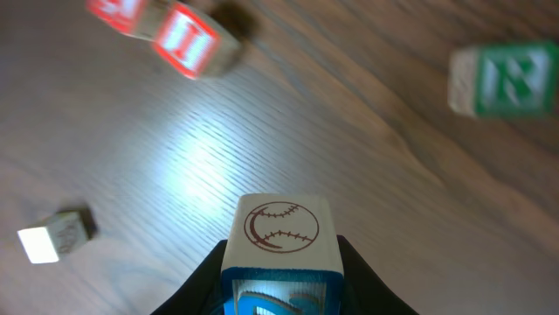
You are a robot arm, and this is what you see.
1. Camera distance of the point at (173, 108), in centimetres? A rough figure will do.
20cm.
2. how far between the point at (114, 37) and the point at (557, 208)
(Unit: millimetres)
297mm.
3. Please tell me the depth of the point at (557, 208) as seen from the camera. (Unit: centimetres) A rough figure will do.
16cm.
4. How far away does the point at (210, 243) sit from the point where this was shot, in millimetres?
222mm.
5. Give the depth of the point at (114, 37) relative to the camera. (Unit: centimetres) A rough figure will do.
20cm.
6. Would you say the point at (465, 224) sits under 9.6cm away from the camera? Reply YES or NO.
NO.
